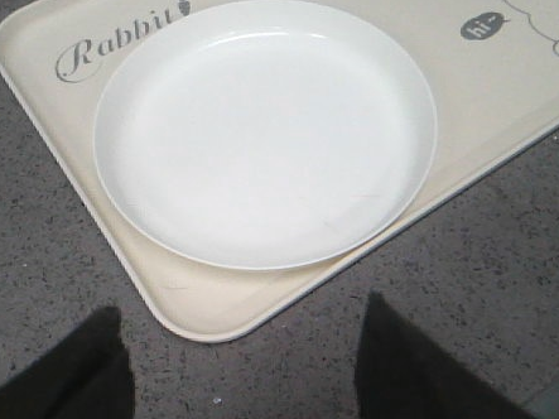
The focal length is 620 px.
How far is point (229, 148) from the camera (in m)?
0.347
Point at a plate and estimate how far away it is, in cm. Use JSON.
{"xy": [266, 129], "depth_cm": 35.2}
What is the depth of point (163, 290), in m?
0.304
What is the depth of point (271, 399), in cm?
27.6
